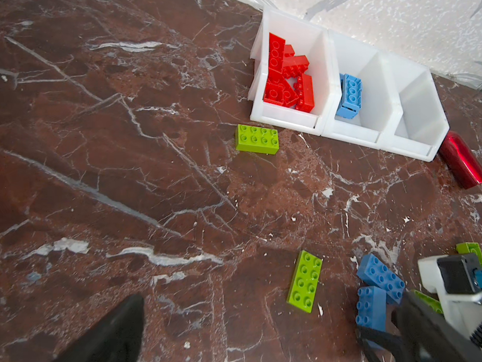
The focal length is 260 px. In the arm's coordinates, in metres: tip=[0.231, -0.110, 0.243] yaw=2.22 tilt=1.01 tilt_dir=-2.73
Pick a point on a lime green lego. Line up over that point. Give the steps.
Lime green lego: pixel (301, 295)
Going straight down, the gripper lands at: (189, 314)
Gap right in the image ≈ 0.132 m
Gap up in the image ≈ 0.019 m
Image right, in the arm's axes = (cos(yaw), sin(yaw)) = (cos(2.22), sin(2.22)) = (-0.605, 0.797)
Image up, in the arm's axes = (-sin(yaw), cos(yaw)) = (-0.797, -0.605)
Move = gap right * image right + gap up * image up = 0.132 * (-0.605, 0.797) + 0.019 * (-0.797, -0.605) = (-0.095, 0.094) m
Target = tip + move = (0.231, -0.110) + (-0.095, 0.094) = (0.136, -0.016) m
Distance to move = sqrt((-0.095)^2 + 0.094^2) = 0.134 m
Lined up to begin with (within 0.02 m)? 0.134 >= 0.02, so no
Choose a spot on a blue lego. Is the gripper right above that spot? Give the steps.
Blue lego: pixel (373, 272)
Going straight down, the gripper lands at: (189, 314)
Gap right in the image ≈ 0.240 m
Gap up in the image ≈ 0.046 m
Image right, in the arm's axes = (cos(yaw), sin(yaw)) = (cos(2.22), sin(2.22)) = (-0.605, 0.797)
Image up, in the arm's axes = (-sin(yaw), cos(yaw)) = (-0.797, -0.605)
Move = gap right * image right + gap up * image up = 0.240 * (-0.605, 0.797) + 0.046 * (-0.797, -0.605) = (-0.182, 0.163) m
Target = tip + move = (0.231, -0.110) + (-0.182, 0.163) = (0.049, 0.053) m
Distance to move = sqrt((-0.182)^2 + 0.163^2) = 0.244 m
Lined up (within 0.02 m)? 0.244 >= 0.02, so no
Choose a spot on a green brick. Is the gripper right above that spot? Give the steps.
Green brick: pixel (254, 139)
Going straight down, the gripper lands at: (189, 314)
Gap right in the image ≈ 0.061 m
Gap up in the image ≈ 0.211 m
Image right, in the arm's axes = (cos(yaw), sin(yaw)) = (cos(2.22), sin(2.22)) = (-0.605, 0.797)
Image up, in the arm's axes = (-sin(yaw), cos(yaw)) = (-0.797, -0.605)
Move = gap right * image right + gap up * image up = 0.061 * (-0.605, 0.797) + 0.211 * (-0.797, -0.605) = (-0.205, -0.079) m
Target = tip + move = (0.231, -0.110) + (-0.205, -0.079) = (0.026, -0.189) m
Distance to move = sqrt((-0.205)^2 + (-0.079)^2) = 0.220 m
Lined up (within 0.02 m)? 0.220 >= 0.02, so no
